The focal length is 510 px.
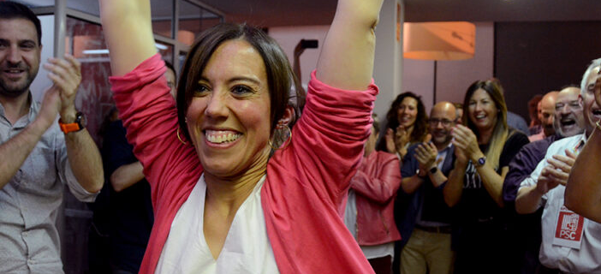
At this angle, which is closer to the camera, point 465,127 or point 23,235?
point 23,235

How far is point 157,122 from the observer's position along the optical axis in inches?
41.5

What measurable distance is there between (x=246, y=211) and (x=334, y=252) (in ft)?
0.59

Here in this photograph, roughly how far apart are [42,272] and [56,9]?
1776 mm

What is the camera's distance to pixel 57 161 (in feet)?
5.88

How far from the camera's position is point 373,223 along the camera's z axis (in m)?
3.06

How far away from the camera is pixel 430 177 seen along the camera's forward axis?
3.18m

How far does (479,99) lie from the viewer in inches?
126

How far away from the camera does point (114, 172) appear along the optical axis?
2.32m

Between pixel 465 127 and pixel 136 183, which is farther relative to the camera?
pixel 465 127

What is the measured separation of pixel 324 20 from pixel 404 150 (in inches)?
104

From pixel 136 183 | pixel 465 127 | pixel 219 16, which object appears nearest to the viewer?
pixel 136 183

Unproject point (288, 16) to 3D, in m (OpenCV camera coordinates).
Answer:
(-0.13, -1.36, 5.82)

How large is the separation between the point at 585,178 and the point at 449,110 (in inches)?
80.2

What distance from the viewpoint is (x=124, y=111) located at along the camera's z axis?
1.06 m

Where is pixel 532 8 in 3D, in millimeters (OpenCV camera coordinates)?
(2481, -1375, 5449)

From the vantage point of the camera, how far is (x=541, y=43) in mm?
7512

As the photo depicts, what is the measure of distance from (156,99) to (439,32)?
15.1 ft

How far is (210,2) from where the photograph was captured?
5125 mm

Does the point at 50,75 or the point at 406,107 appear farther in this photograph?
the point at 406,107

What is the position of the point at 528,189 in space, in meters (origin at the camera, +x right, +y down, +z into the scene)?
(1.05, 0.24, 2.35)

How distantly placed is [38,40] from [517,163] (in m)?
2.28

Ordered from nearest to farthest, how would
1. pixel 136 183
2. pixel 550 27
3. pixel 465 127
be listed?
pixel 136 183 → pixel 465 127 → pixel 550 27
